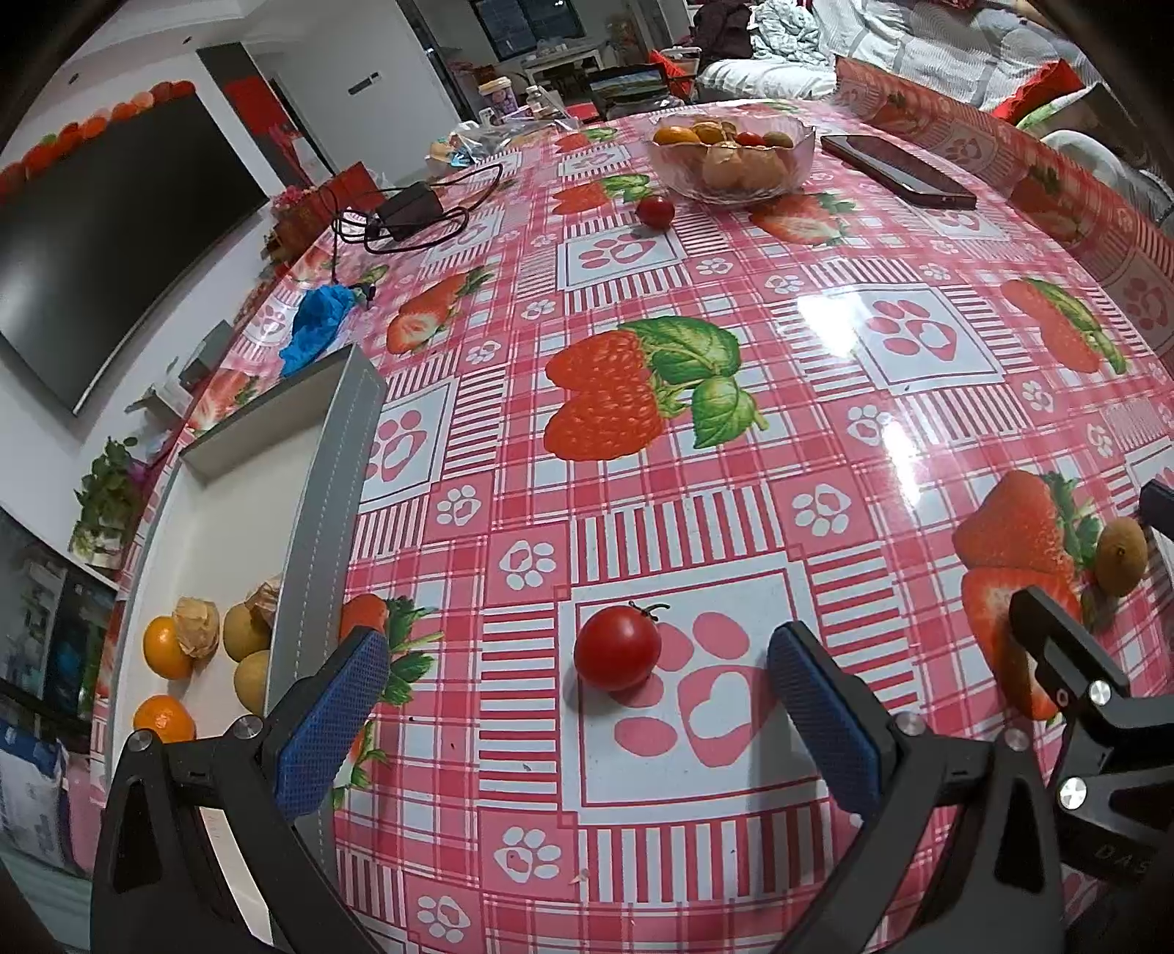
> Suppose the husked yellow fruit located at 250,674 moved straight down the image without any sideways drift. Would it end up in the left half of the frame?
Yes
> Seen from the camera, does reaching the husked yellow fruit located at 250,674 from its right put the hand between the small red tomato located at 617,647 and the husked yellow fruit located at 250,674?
Yes
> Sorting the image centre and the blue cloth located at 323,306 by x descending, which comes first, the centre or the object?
The centre
